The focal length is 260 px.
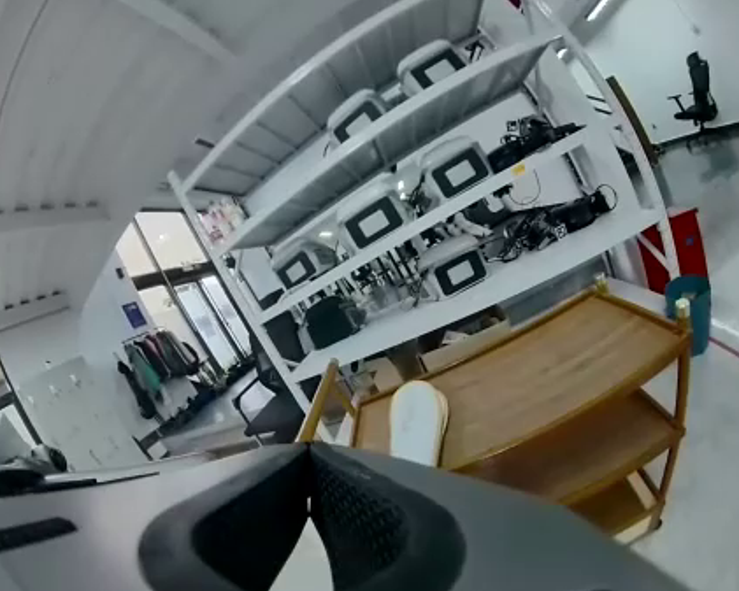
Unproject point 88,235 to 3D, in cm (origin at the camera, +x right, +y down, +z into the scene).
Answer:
(-276.4, -68.4, 174.4)

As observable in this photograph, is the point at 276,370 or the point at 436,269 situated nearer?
the point at 436,269

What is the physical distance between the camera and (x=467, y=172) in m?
1.134

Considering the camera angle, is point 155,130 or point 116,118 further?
point 155,130

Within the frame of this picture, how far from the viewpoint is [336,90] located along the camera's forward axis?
122.8cm

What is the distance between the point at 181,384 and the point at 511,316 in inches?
174.91

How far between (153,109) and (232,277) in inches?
63.84

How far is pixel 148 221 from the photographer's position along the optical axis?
456.2 cm

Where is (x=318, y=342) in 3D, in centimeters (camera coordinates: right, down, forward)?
(-29.4, 27.9, 152.1)

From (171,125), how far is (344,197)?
1576 mm

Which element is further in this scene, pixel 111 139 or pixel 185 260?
pixel 185 260

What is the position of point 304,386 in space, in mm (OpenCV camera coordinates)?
(-399, 581, 1584)

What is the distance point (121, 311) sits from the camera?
303.9 cm

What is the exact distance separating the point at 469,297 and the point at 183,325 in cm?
528.0

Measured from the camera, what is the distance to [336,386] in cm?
61.7

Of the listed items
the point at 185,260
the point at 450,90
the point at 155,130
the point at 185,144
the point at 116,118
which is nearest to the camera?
the point at 450,90

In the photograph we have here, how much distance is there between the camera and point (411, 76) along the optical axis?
1.003m

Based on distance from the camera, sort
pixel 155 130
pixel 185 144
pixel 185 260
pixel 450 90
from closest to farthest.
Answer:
pixel 450 90, pixel 155 130, pixel 185 144, pixel 185 260

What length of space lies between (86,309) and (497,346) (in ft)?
15.335

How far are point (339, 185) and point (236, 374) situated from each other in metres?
4.167

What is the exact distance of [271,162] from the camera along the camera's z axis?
60.48 inches

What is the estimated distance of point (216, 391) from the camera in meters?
3.746

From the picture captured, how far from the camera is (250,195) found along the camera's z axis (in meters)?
1.698
